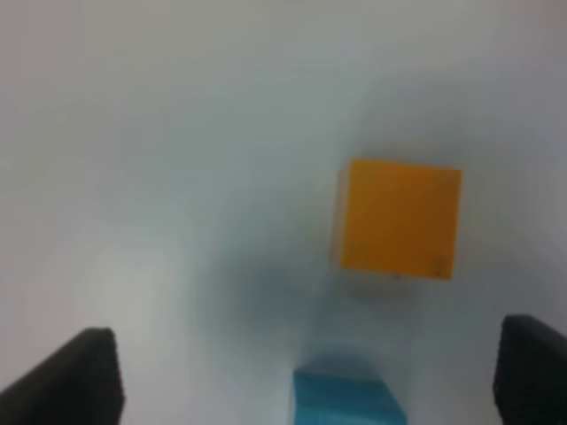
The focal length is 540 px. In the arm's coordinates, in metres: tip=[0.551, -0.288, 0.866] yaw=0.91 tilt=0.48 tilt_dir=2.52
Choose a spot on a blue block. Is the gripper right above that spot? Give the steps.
Blue block: pixel (328, 400)
Spot straight below the gripper: (287, 306)
Gap right in the image ≈ 0.015 m
Gap up in the image ≈ -0.032 m
Image right, in the arm's axes = (cos(yaw), sin(yaw)) = (cos(0.91), sin(0.91)) = (0.614, 0.790)
Image up, in the arm's axes = (-sin(yaw), cos(yaw)) = (-0.790, 0.614)
Move = gap right * image right + gap up * image up = 0.015 * (0.614, 0.790) + (-0.032) * (-0.790, 0.614) = (0.034, -0.008) m
Target = tip + move = (0.551, -0.288) + (0.034, -0.008) = (0.585, -0.296) m
Distance to move = sqrt(0.034^2 + (-0.008)^2) = 0.035 m
Lined up (within 0.02 m)? 0.035 >= 0.02, so no
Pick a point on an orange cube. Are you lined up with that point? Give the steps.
Orange cube: pixel (396, 212)
Spot straight below the gripper: (287, 306)
Gap right in the image ≈ 0.036 m
Gap up in the image ≈ 0.035 m
Image right, in the arm's axes = (cos(yaw), sin(yaw)) = (cos(0.91), sin(0.91)) = (0.614, 0.790)
Image up, in the arm's axes = (-sin(yaw), cos(yaw)) = (-0.790, 0.614)
Move = gap right * image right + gap up * image up = 0.036 * (0.614, 0.790) + 0.035 * (-0.790, 0.614) = (-0.006, 0.050) m
Target = tip + move = (0.551, -0.288) + (-0.006, 0.050) = (0.545, -0.238) m
Distance to move = sqrt((-0.006)^2 + 0.050^2) = 0.050 m
Lined up (within 0.02 m)? 0.050 >= 0.02, so no
